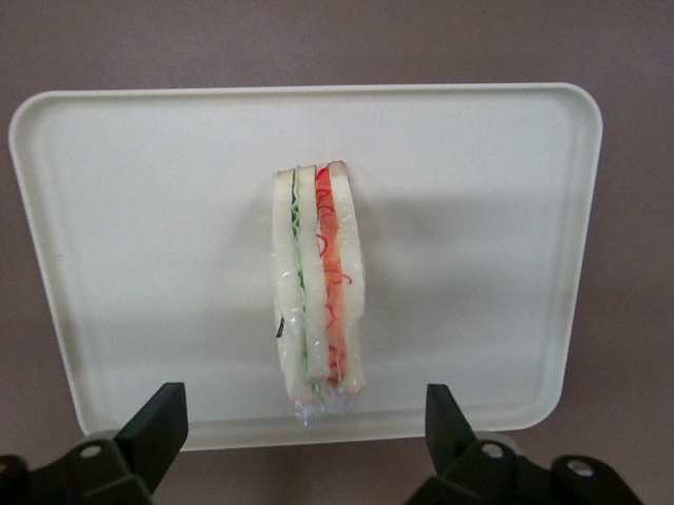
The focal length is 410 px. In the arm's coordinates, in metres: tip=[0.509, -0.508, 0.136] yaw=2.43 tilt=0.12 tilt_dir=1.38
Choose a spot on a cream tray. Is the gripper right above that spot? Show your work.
Cream tray: at (126, 210)
Spot straight below the gripper: (310, 323)
Error right in the picture ≈ -0.121 m
Error up in the picture ≈ 0.053 m
Picture right, in the arm's axes = (cos(yaw), sin(yaw)) = (cos(2.43), sin(2.43)) = (-0.757, 0.653)
Picture up, in the arm's axes = (-sin(yaw), cos(yaw)) = (-0.653, -0.757)
Move = error right * picture right + error up * picture up = -0.121 * (-0.757, 0.653) + 0.053 * (-0.653, -0.757) = (0.057, -0.119) m
New position = tip + move = (0.509, -0.508) + (0.057, -0.119) = (0.566, -0.627) m
Length of the move = sqrt(0.057^2 + (-0.119)^2) = 0.132 m
Lined up (within 0.02 m)? 0.132 >= 0.02, so no
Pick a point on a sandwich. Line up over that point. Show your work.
Sandwich: at (317, 284)
Spot straight below the gripper: (310, 323)
Error right in the picture ≈ 0.004 m
Error up in the picture ≈ 0.021 m
Picture right, in the arm's axes = (cos(yaw), sin(yaw)) = (cos(2.43), sin(2.43)) = (-0.757, 0.653)
Picture up, in the arm's axes = (-sin(yaw), cos(yaw)) = (-0.653, -0.757)
Move = error right * picture right + error up * picture up = 0.004 * (-0.757, 0.653) + 0.021 * (-0.653, -0.757) = (-0.017, -0.013) m
New position = tip + move = (0.509, -0.508) + (-0.017, -0.013) = (0.492, -0.521) m
Length of the move = sqrt((-0.017)^2 + (-0.013)^2) = 0.021 m
Already lined up (within 0.02 m)? 0.021 >= 0.02, so no
